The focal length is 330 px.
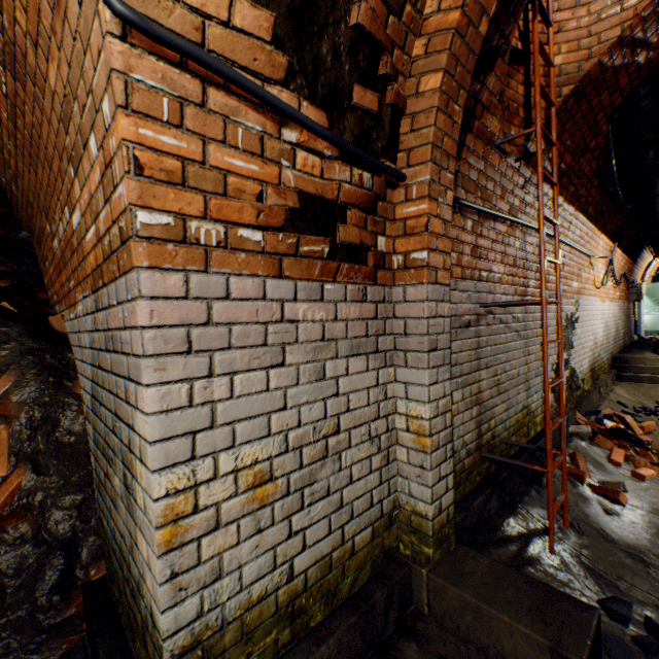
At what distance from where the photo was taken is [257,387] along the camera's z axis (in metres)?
1.31

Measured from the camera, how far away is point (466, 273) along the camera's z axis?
8.41 ft

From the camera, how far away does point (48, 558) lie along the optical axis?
179 centimetres

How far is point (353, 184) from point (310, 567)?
1.80 metres

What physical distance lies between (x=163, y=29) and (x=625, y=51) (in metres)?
4.02

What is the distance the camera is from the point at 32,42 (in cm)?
151

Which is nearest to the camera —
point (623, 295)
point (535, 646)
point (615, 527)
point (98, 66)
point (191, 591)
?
point (98, 66)

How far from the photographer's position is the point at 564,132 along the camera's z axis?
10.7 ft

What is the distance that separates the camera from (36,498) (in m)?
1.91

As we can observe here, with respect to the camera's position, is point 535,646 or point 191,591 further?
point 535,646

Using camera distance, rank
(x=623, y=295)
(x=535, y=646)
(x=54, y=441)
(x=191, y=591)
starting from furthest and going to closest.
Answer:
(x=623, y=295), (x=54, y=441), (x=535, y=646), (x=191, y=591)

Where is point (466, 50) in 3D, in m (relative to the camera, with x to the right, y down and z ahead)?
(0.71, -1.43, 1.70)

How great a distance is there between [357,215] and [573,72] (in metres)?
2.87

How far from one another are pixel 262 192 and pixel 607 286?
8.79 meters

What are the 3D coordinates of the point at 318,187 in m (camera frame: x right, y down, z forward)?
(-0.05, -0.64, 1.48)

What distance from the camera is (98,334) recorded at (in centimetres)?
159

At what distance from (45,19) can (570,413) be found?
19.6 ft

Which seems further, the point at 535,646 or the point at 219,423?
the point at 535,646

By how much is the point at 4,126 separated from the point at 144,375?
2.93 meters

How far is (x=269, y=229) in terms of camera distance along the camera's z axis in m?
1.31

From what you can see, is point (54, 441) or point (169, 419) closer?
point (169, 419)

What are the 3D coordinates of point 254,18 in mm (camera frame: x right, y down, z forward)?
(-261, -1089, 1152)

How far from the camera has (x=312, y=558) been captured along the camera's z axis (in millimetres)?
1502
